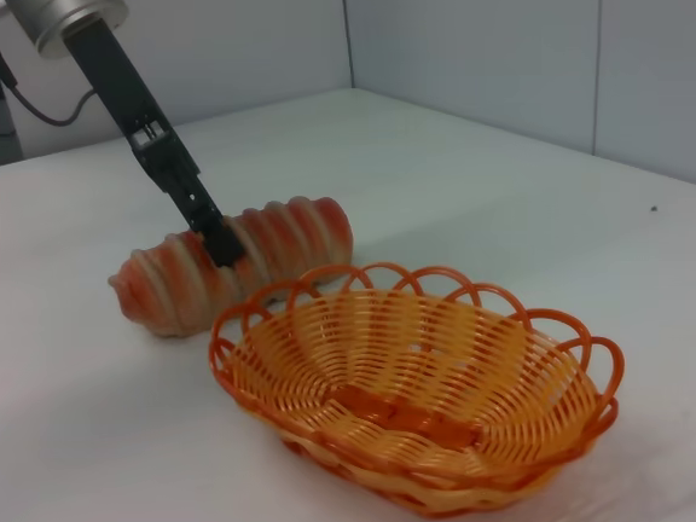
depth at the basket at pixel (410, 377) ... 340 millimeters
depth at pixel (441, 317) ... 352 millimeters
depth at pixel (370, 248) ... 495 millimeters
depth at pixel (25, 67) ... 775 millimeters
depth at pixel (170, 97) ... 851 millimeters
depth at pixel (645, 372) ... 336 millimeters
